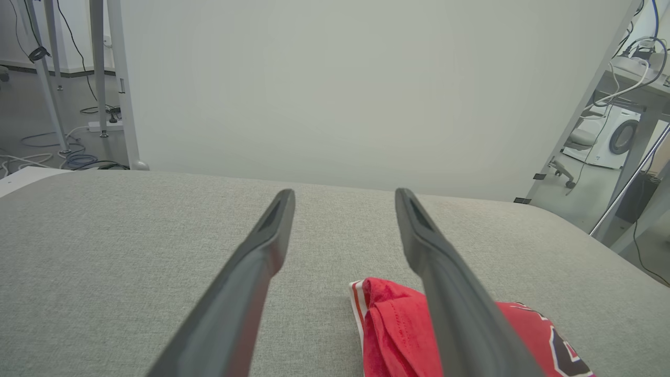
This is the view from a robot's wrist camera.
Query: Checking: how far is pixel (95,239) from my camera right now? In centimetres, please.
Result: About 28 cm.
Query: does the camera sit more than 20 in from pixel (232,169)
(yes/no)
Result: yes
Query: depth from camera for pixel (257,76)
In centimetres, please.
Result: Estimated at 61 cm.
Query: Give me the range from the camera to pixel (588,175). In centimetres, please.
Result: That's 217 cm.
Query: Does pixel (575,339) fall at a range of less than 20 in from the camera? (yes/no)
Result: yes
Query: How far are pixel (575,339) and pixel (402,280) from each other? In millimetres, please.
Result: About 206 mm apart.
